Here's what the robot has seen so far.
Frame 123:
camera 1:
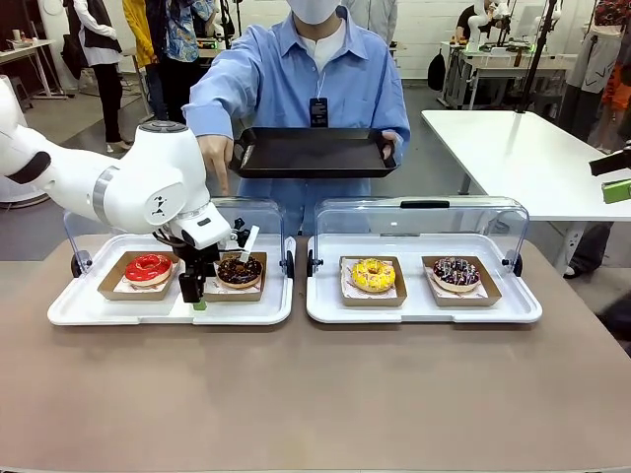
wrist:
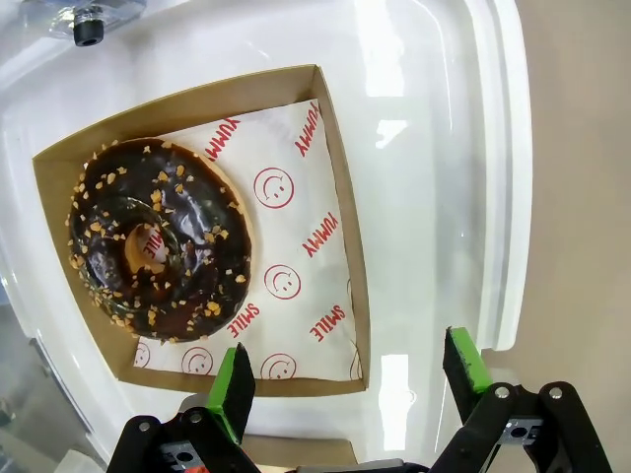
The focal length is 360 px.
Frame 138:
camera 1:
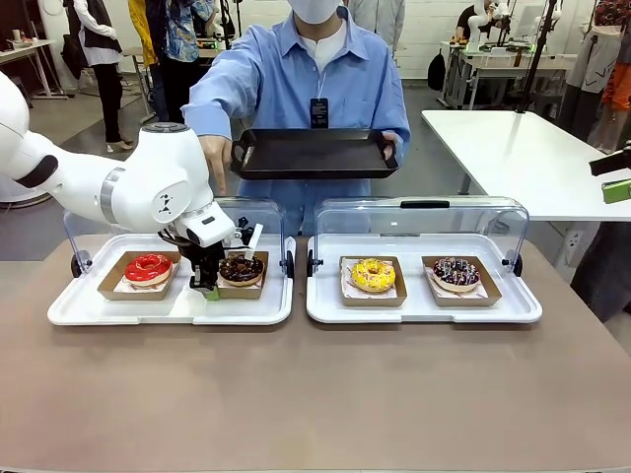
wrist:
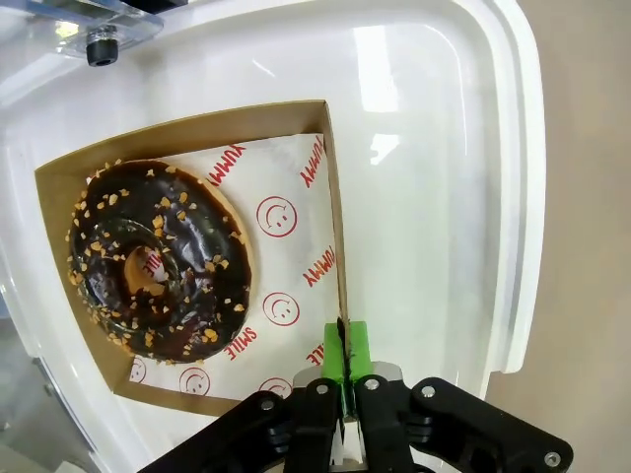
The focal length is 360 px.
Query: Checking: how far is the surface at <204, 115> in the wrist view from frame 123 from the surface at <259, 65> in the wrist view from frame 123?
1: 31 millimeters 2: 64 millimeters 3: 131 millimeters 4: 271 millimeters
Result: 1
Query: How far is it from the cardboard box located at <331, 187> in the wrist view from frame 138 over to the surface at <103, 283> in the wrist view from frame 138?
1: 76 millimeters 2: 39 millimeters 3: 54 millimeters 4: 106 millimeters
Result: 4
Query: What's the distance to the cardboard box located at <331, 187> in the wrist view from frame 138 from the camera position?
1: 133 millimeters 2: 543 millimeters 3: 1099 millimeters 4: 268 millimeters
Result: 1
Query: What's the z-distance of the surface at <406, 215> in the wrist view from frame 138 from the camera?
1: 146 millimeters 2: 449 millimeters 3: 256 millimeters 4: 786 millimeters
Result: 1
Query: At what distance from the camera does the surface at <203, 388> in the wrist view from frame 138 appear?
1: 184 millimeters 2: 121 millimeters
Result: 1
